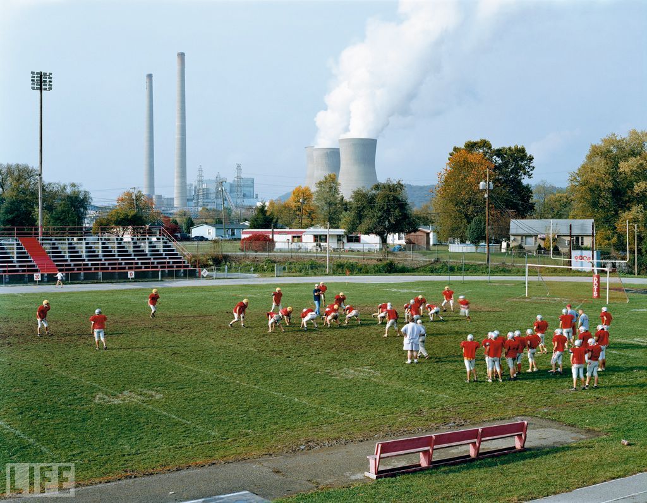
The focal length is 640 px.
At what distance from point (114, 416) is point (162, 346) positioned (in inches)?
320

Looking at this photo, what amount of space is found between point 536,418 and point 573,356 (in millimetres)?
3376

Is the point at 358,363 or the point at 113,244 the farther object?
the point at 113,244

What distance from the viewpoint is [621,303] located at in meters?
36.3

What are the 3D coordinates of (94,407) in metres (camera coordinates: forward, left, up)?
(15.34, 5.50, -3.74)

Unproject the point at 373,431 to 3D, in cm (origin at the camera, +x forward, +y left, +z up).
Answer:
(1396, -110, -394)

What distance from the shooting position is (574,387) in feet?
57.9

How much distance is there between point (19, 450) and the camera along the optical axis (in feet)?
40.9

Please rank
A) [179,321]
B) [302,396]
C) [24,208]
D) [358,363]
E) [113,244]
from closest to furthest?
1. [302,396]
2. [358,363]
3. [179,321]
4. [113,244]
5. [24,208]

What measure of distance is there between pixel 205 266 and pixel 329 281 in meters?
16.3

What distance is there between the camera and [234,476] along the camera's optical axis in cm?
1130

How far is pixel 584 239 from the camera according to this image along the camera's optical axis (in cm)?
7356

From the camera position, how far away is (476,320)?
29094 millimetres

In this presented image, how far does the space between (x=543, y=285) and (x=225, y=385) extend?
32.1 meters

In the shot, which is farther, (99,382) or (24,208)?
(24,208)

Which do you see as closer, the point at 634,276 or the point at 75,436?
the point at 75,436

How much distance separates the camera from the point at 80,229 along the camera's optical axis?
68250mm

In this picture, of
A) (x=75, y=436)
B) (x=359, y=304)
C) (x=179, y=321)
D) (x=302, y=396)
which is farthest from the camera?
(x=359, y=304)

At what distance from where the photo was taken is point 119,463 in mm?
11898

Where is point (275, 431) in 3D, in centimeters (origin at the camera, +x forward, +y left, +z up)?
(1388, 105, -392)

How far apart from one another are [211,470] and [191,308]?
22.0 metres

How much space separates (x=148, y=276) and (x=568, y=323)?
1422 inches

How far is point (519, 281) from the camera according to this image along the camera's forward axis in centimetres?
4931
